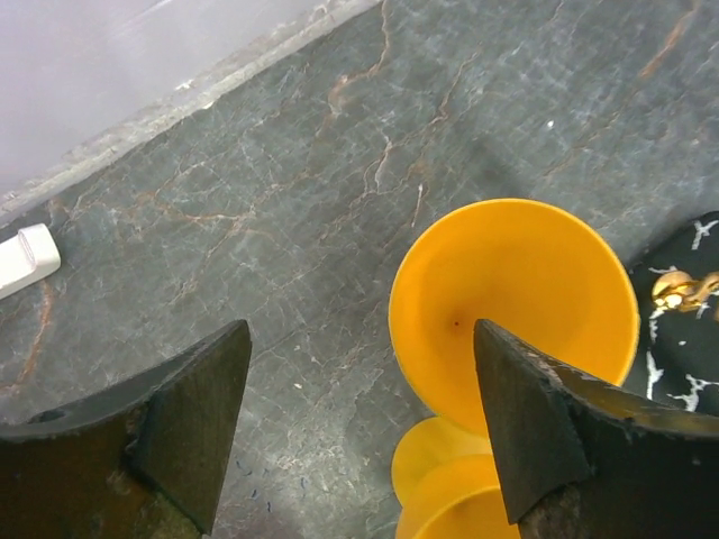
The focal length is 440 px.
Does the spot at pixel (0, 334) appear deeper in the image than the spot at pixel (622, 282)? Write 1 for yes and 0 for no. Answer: 1
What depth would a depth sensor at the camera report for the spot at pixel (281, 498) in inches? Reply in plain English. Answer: It's 11.7in away.
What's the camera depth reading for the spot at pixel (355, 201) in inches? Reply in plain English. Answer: Maybe 12.9in.
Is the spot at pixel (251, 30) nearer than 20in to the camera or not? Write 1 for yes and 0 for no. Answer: 1
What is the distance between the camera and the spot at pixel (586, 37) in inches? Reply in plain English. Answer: 13.3in, roughly.
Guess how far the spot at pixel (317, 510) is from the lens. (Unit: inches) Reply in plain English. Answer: Somewhere near 11.7in.
